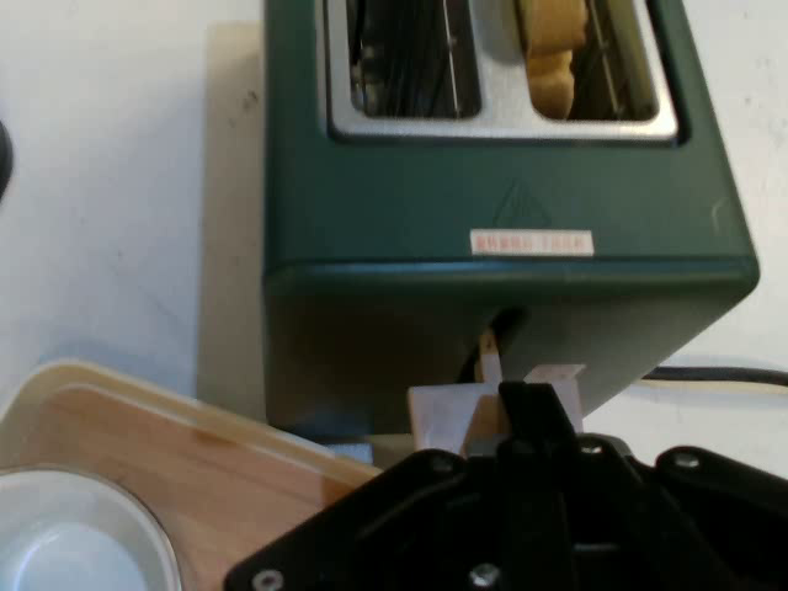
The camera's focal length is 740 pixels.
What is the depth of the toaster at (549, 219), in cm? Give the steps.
Real span ≈ 12.2 cm
Opposite edges: (265, 219), (744, 219)
Span in pixels = 744 - 265 = 479 px
Distance = focal length · real span / span in pixels = 740 · 12.2 / 479 = 18.8 cm
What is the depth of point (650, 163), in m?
0.195
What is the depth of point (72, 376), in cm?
30.6
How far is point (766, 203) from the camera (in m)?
0.394
